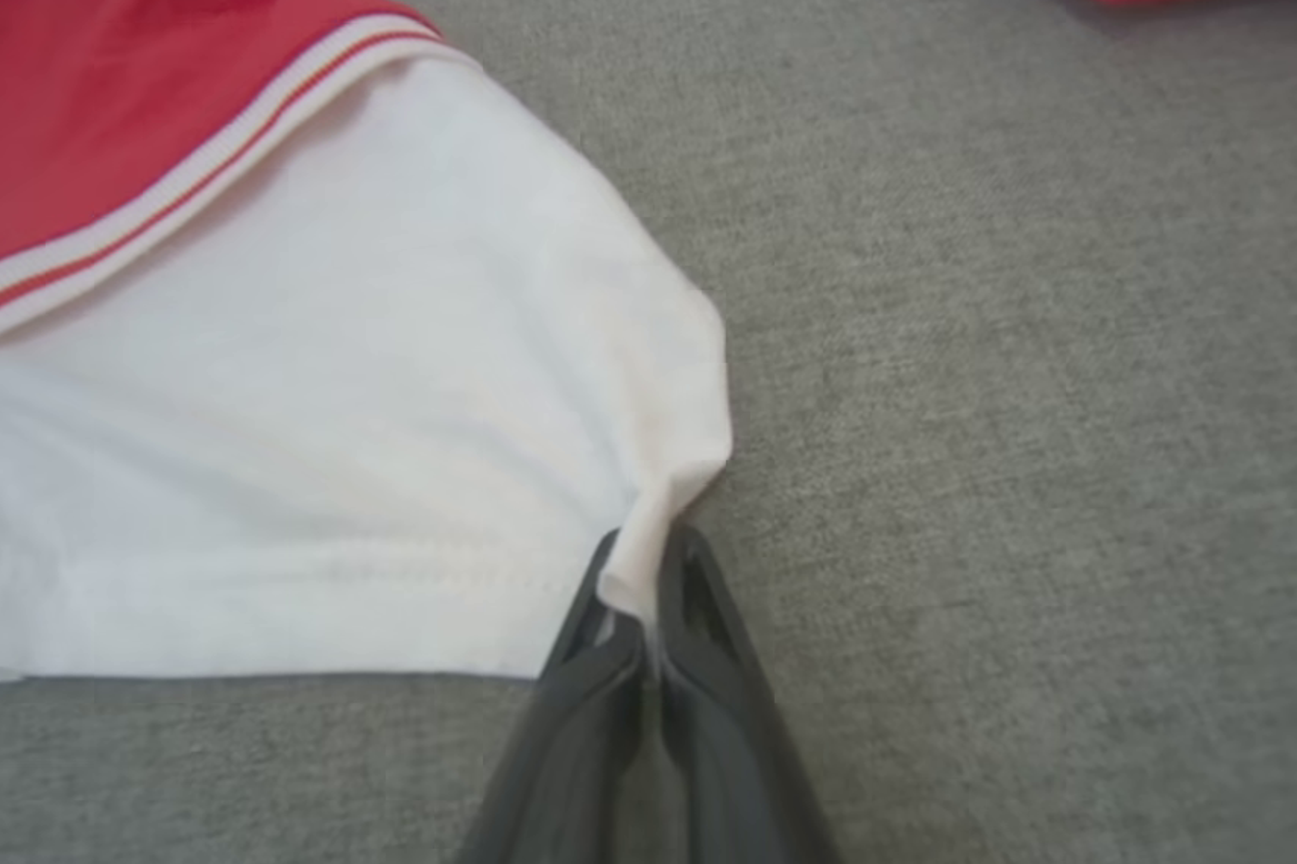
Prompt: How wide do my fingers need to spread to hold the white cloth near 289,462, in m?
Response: 0.108 m

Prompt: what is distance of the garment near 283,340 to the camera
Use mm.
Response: 118 mm

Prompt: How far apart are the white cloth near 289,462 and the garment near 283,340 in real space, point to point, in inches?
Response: 1.0 in

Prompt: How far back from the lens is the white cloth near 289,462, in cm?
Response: 10.7 cm

